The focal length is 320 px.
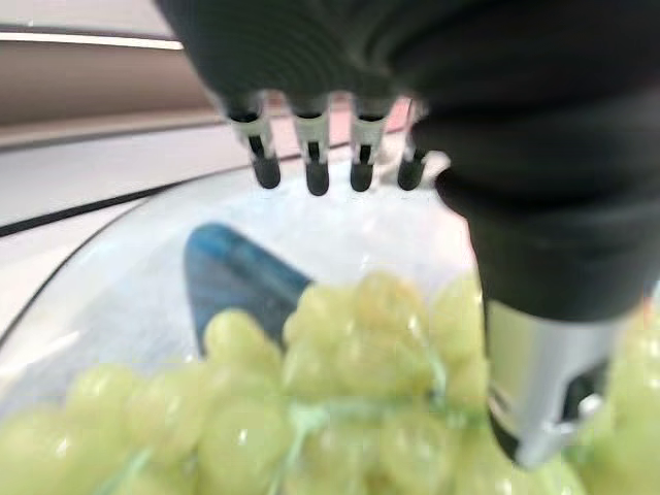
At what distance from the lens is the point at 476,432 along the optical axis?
9.5cm

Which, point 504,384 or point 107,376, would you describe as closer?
point 504,384

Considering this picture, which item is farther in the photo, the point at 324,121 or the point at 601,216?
the point at 324,121

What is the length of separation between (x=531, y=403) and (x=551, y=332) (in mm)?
18

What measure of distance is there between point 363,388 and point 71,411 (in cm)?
9.6

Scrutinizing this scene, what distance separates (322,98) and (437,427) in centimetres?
9.9

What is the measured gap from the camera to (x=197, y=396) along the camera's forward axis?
0.351 ft

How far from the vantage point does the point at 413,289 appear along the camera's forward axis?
5.12 inches

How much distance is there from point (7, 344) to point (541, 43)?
26.3 centimetres

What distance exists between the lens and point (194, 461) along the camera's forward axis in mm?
100

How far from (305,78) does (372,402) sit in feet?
0.316

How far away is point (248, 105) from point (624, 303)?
10.0 centimetres

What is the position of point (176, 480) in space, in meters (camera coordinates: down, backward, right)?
(0.064, -0.097, -0.048)

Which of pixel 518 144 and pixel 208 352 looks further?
pixel 208 352

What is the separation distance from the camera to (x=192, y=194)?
0.347 m

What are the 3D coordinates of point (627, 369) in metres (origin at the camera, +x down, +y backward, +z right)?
(0.034, -0.107, 0.097)

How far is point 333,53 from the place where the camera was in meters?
0.068

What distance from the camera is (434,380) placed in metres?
0.108

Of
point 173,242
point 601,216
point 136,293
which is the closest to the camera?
point 601,216

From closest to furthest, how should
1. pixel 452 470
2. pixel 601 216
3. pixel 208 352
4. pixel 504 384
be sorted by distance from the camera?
pixel 601 216
pixel 504 384
pixel 452 470
pixel 208 352

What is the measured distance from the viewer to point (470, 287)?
12.5cm

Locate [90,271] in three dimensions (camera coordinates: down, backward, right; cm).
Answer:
(0.3, -23.7, -18.1)

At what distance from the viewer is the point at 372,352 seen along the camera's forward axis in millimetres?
110
